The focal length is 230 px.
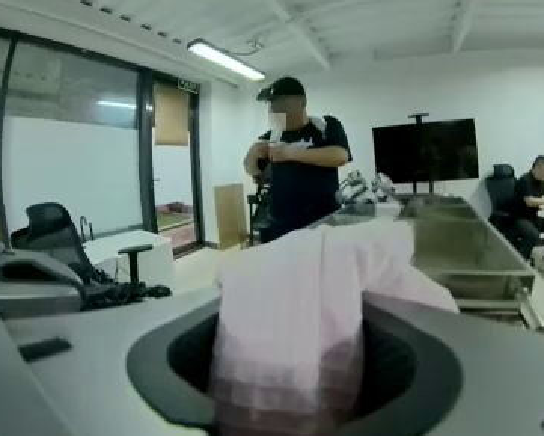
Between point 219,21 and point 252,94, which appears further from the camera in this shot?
point 252,94

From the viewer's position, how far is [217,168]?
3.369 meters

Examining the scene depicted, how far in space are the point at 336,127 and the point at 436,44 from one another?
260.7 cm

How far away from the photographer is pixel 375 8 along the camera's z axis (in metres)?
1.535

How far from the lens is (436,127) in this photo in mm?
2015

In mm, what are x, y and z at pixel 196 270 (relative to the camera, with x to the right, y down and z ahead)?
(-960, 691, 2928)

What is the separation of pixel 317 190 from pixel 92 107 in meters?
2.739

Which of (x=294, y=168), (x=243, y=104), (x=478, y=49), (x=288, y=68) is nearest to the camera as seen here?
(x=294, y=168)

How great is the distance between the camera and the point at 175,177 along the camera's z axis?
10.375 feet

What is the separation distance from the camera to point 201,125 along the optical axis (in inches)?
128.21

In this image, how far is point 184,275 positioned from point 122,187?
1.305 meters

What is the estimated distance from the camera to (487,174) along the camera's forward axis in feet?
6.789

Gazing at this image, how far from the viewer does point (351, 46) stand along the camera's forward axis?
7.706 feet

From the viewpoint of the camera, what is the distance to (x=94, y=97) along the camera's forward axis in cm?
207.0

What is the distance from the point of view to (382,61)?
92.96 inches

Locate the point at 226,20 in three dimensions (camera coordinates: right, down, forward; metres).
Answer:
(-0.552, -2.071, 1.847)

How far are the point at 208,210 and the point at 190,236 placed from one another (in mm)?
496

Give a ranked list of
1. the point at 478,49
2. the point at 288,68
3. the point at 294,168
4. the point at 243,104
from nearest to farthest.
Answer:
the point at 294,168, the point at 478,49, the point at 288,68, the point at 243,104

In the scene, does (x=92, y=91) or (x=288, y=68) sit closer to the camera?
(x=92, y=91)

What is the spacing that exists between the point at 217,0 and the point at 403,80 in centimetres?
245.0

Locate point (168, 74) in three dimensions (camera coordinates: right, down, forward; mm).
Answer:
(-1541, -1942, 2680)

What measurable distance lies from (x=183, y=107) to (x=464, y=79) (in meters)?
3.956

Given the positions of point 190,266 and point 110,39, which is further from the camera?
point 190,266
